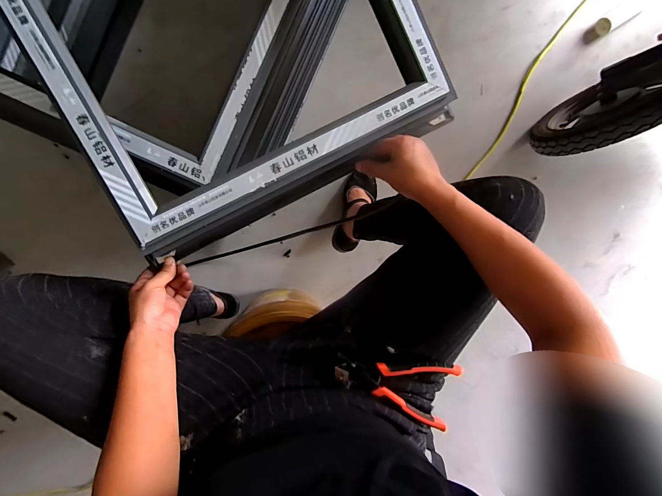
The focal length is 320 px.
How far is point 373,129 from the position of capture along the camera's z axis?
45.7 cm

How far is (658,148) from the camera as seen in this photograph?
48.47 inches

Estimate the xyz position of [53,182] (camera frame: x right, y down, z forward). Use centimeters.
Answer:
(-74.6, -17.6, 84.8)

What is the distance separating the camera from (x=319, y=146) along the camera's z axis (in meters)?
0.448

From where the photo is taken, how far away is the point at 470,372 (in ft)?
3.545

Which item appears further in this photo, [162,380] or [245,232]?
[245,232]

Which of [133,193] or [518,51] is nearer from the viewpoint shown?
[133,193]

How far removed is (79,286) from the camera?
1.555ft

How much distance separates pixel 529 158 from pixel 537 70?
276mm

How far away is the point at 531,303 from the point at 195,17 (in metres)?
0.938

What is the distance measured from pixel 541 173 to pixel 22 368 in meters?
1.307

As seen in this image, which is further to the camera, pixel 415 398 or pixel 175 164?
pixel 175 164

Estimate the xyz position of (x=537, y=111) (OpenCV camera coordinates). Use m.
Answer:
(0.648, -0.428, 1.030)

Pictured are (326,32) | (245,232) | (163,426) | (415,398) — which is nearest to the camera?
(163,426)

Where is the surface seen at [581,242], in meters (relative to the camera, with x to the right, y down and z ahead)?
(0.832, -0.016, 1.087)

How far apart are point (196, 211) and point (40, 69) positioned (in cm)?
24.8

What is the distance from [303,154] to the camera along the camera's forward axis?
44.7 centimetres

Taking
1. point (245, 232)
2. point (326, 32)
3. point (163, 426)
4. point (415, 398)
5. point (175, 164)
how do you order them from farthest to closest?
point (245, 232)
point (326, 32)
point (175, 164)
point (415, 398)
point (163, 426)

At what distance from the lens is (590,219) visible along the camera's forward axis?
106.8 centimetres

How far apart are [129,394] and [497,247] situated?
46.6 centimetres

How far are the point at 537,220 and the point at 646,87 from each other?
0.689 m

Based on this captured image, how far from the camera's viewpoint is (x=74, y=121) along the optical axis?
1.319 ft

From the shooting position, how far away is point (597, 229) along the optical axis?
107.2 cm
